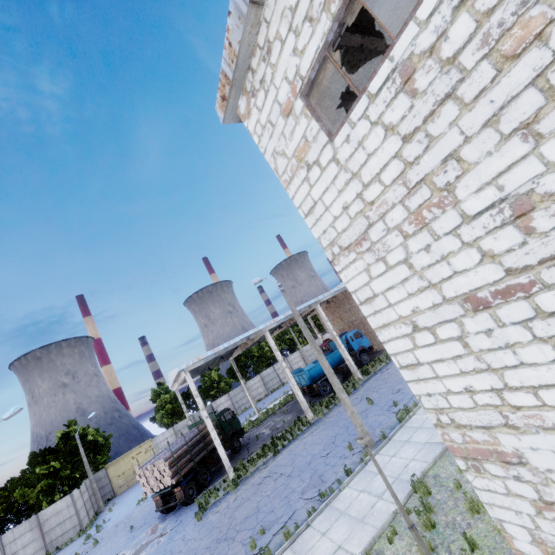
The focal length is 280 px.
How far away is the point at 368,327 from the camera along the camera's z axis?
108 feet

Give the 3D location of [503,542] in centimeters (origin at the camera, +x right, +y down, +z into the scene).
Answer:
(499, 585, 612)

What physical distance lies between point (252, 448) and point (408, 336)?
23.0 meters

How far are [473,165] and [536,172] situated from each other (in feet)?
1.83

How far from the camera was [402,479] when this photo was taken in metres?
9.73

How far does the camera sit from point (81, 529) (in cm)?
2697

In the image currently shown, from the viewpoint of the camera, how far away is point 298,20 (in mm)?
4199

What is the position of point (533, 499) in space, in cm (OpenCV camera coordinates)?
(344, 297, 372)

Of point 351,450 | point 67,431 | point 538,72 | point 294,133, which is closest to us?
point 538,72

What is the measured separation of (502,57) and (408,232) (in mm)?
1960

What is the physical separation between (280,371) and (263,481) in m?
34.3

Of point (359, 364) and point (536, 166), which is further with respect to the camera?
point (359, 364)

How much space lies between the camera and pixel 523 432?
355 cm

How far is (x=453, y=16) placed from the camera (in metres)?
2.78

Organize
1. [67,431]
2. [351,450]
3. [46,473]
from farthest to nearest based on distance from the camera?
[67,431], [46,473], [351,450]

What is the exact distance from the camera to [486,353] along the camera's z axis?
3.60 meters

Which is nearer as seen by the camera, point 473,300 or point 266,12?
point 473,300

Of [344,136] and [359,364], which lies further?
[359,364]

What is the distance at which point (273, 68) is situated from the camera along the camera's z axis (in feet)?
16.1

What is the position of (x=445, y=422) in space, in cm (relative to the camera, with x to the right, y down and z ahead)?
(270, 234, 446)

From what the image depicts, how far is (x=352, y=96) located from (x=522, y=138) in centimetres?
600

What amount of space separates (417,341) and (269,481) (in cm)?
1529

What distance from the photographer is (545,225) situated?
9.00 feet
